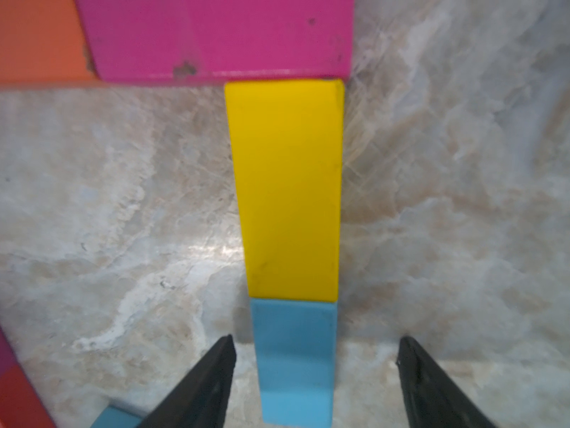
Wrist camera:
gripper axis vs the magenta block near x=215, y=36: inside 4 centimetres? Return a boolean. false
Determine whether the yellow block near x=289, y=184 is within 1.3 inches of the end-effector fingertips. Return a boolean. false
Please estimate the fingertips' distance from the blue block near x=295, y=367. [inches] I estimate 0.5 inches.
